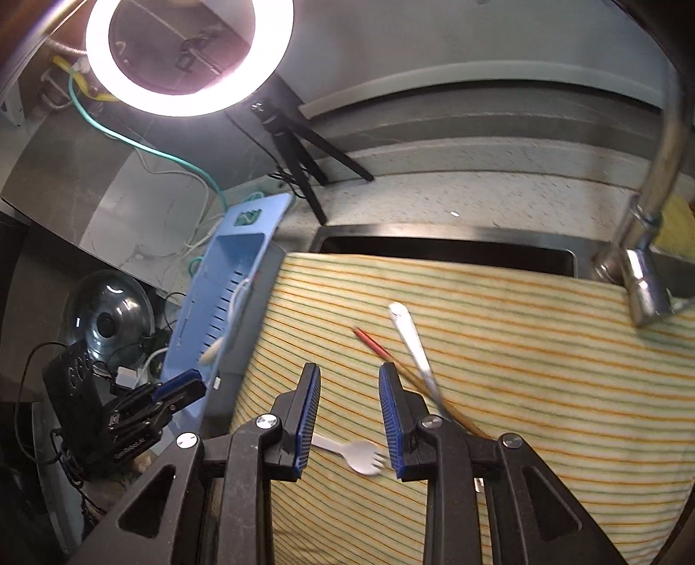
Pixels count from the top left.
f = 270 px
Q1. How far back from the lens is the white spork at (363,454)?
A1. 21 cm

Q2. how far the striped cloth at (500,348) from point (300,496)
A2. 24 cm

Q3. Which has the larger depth value, point (300,496) or the striped cloth at (500,348)?
A3. point (300,496)

Q4. Guess how far point (496,128) is from the lens.
A4. 23 cm

Q5. Can you tell how far point (264,102) is from the camera?
A5. 24 cm

